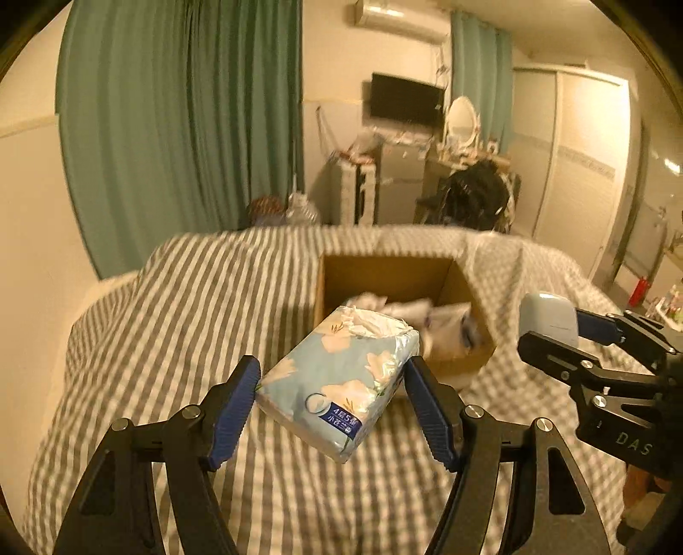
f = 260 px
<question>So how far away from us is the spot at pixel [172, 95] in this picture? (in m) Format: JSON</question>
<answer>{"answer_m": 1.104}</answer>
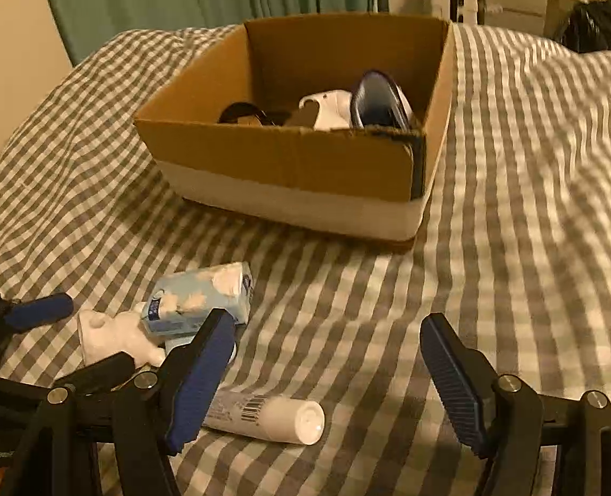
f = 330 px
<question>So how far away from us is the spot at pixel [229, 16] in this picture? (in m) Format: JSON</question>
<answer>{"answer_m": 1.482}</answer>
